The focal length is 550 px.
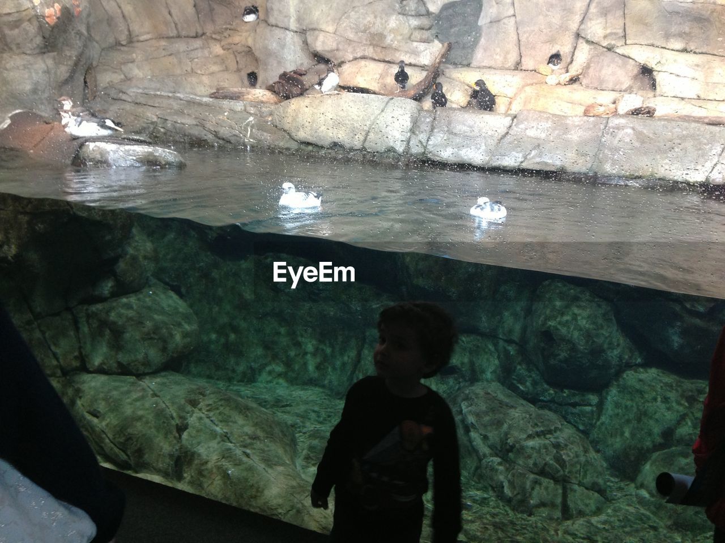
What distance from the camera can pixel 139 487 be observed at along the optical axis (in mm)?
2729

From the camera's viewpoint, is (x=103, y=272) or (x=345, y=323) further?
(x=103, y=272)

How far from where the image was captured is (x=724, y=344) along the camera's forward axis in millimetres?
1561

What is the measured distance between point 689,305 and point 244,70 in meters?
13.0

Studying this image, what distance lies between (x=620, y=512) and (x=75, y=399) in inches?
111

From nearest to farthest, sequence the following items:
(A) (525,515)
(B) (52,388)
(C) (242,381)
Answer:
(B) (52,388), (A) (525,515), (C) (242,381)

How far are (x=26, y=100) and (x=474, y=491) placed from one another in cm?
1088

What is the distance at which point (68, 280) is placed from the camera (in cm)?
324

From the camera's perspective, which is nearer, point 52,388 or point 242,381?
point 52,388

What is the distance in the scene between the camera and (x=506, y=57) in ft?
42.8

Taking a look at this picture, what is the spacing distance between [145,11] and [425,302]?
1365 cm

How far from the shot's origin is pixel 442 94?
11.3 meters

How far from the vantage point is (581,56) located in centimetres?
1289

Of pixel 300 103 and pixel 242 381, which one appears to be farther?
pixel 300 103

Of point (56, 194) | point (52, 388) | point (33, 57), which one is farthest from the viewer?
point (33, 57)

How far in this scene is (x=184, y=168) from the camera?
677 cm

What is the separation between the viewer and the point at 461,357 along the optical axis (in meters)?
2.42

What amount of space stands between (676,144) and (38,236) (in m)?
8.91

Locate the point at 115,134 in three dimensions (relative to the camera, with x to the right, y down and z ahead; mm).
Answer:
(-3911, -2164, 8773)

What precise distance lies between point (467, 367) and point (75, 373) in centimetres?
220

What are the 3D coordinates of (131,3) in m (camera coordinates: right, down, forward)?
(-5.20, -6.05, 12.48)

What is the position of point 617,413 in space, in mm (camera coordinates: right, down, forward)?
(1204, 672, 2617)

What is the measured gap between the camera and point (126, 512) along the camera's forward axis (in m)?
2.52
